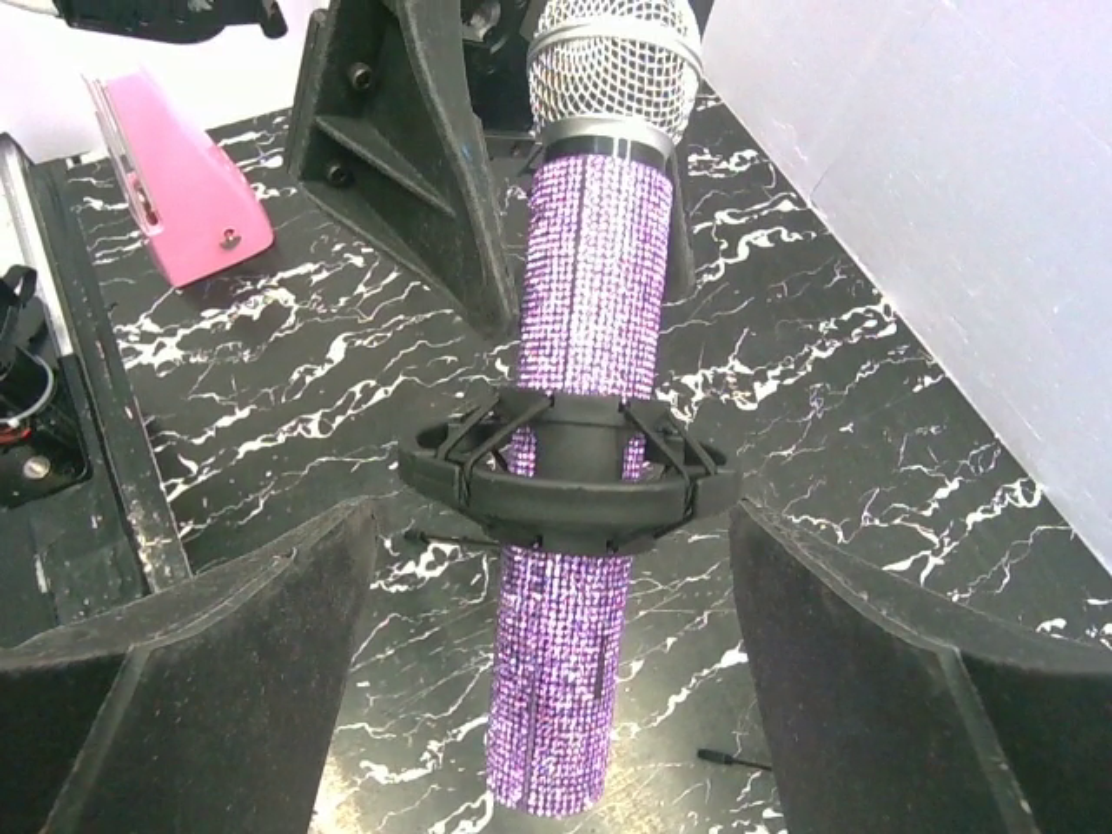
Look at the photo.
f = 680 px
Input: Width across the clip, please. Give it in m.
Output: approximately 0.085 m
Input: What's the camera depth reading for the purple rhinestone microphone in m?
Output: approximately 0.176 m
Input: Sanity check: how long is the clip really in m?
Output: approximately 0.188 m
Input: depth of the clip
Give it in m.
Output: approximately 0.603 m
